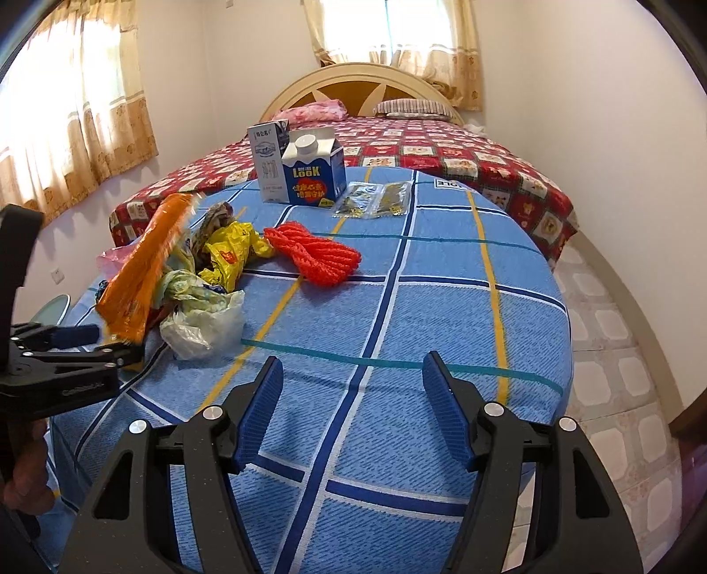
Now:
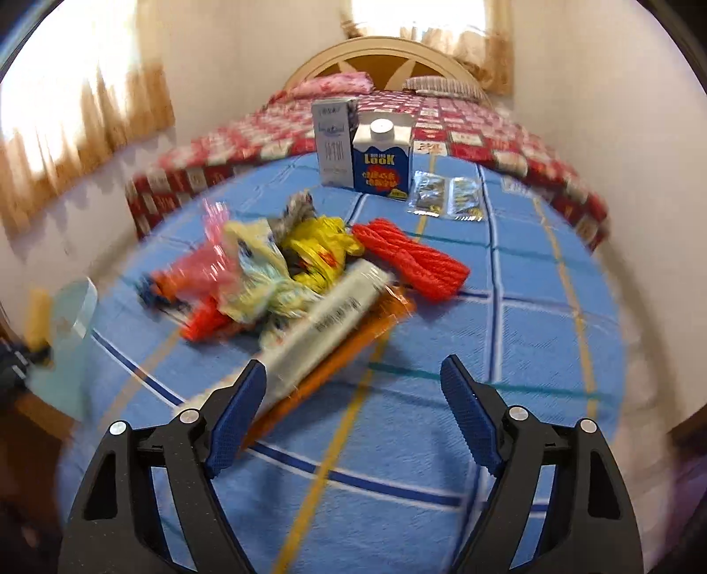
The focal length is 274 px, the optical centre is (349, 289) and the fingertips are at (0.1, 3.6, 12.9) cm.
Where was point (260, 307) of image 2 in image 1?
[161, 294]
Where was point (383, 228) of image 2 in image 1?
[288, 228]
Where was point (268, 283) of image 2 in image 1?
[168, 274]
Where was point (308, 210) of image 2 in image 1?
[223, 218]
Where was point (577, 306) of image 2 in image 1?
[492, 282]
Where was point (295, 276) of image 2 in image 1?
[200, 271]
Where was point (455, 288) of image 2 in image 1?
[344, 272]
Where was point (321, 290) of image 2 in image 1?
[216, 282]
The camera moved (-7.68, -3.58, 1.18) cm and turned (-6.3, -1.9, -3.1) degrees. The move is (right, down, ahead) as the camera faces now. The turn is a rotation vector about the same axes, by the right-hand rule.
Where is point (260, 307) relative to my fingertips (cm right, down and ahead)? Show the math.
In image 1: (161, 294)
Lens distortion: too large to triangulate
Depth by eye ~ 17.0 cm
Right of the camera ~ -5.7 cm
Down from the camera ~ 1.1 cm
From the fingertips = (right, down, depth) - fingertips = (-5.7, 1.1, 17.0) - (0.1, 3.6, 12.9) = (-5.8, -2.5, 4.1) cm
Between the fingers? no
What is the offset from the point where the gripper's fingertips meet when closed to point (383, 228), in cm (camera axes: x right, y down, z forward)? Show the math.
In image 1: (288, 228)
Lens distortion: small
Without the rotation = (288, 228) rotated by (6.3, 1.9, 3.1) degrees = (300, 193)
Parallax in x = 300 - 383 = -83 px
Pixels from centre = 300 - 349 = -49 px
Depth = (focal length * move right - pixels from centre * move ahead) / parallax = (274 * (-7.68) - (-49) * 1.18) / (-83) = (-2104.32 - (-57.82)) / (-83) = -2046.5 / (-83) = 24.7 cm
Right of the camera = (x - centre x) * depth / focal length = (383 - 349) * 24.7 / 274 = 3.1 cm
Down from the camera = (y - centre y) * depth / focal length = (228 - 289) * 24.7 / 274 = -5.5 cm
From the fingertips = (right, down, depth) - fingertips = (3.1, -5.5, 24.7) - (0.1, 3.6, 12.9) = (3.0, -9.1, 11.8) cm
Between the fingers? no
